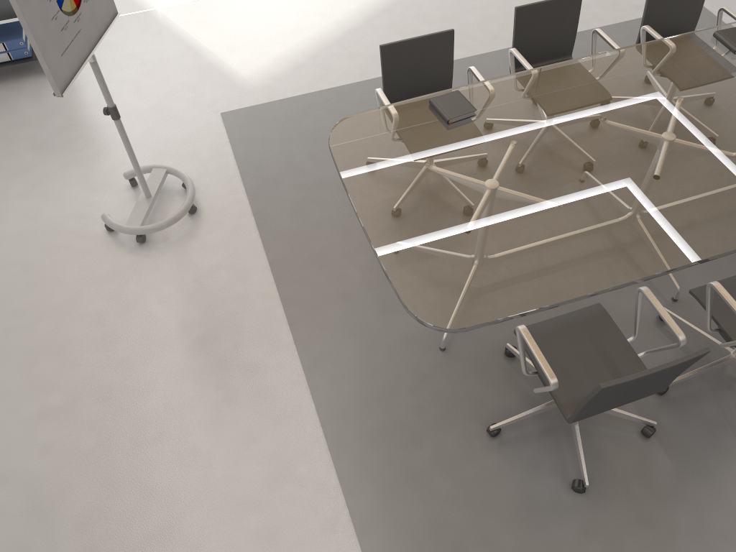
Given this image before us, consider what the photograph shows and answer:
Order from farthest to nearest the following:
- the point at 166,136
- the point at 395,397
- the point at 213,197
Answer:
the point at 166,136 > the point at 213,197 > the point at 395,397

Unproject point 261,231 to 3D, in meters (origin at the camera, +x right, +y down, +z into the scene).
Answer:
(-0.60, -0.25, 3.61)

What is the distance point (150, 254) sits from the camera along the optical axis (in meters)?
3.53

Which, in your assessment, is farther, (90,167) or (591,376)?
(90,167)

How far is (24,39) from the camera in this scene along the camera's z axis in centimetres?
445

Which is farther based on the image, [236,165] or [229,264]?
[236,165]

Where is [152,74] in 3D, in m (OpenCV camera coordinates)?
(-1.55, -1.45, 4.58)

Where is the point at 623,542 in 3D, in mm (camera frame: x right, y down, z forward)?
(1018, 1061, 2539)

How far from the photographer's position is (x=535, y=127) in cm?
301

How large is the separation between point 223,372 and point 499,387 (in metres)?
1.31

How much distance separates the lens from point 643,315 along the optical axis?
3.20m

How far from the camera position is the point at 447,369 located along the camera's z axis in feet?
9.96

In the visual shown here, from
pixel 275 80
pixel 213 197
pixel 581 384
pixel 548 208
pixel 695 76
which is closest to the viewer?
pixel 581 384

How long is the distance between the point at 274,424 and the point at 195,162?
1879 millimetres

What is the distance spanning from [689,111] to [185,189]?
2.77 m

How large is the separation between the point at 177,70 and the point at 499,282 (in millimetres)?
3236

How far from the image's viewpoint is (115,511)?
267 cm

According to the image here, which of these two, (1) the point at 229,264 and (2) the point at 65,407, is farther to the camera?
(1) the point at 229,264

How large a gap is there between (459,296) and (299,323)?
3.53ft

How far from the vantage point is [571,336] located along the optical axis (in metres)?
2.64

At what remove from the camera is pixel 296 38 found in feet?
15.8

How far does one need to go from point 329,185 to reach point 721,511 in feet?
8.40

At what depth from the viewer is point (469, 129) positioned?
9.88 feet
